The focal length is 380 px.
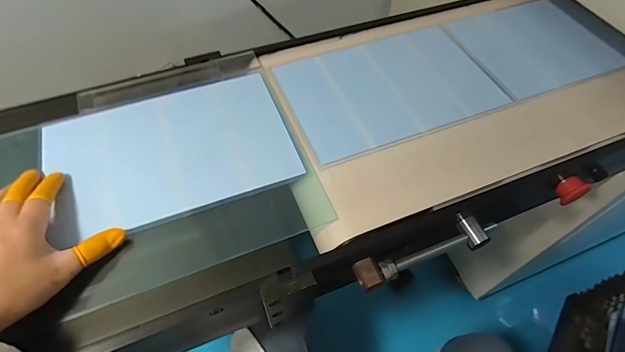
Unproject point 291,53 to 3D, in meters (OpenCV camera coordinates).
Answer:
(-0.030, -0.172, 0.521)

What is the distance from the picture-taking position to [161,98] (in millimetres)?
469

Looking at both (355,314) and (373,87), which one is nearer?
(373,87)

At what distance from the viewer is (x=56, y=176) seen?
1.236 feet

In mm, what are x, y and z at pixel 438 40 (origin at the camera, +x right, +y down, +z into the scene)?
(183, -197, 541)

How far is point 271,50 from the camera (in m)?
0.524

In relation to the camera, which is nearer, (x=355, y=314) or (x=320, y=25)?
(x=320, y=25)

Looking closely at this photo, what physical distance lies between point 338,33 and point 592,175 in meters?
0.386

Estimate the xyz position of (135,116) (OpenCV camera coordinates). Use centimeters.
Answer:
(-21.8, -7.3, 45.5)

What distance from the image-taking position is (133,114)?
17.93 inches

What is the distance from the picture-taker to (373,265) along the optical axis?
0.381m

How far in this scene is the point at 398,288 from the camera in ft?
3.783

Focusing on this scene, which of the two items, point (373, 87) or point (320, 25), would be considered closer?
point (373, 87)

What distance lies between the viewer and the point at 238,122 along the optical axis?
45.5 centimetres

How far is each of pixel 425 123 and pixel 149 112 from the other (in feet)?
1.117

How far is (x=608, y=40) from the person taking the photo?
558mm

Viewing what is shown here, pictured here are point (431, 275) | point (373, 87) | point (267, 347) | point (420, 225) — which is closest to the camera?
point (420, 225)

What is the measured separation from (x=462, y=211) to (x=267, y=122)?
247 millimetres

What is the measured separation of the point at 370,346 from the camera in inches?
43.88

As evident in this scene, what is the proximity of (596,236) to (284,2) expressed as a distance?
5.004 ft

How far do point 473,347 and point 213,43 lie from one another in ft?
2.824

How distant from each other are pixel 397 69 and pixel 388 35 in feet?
0.223

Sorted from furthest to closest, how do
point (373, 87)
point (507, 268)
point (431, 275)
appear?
point (431, 275) > point (507, 268) > point (373, 87)
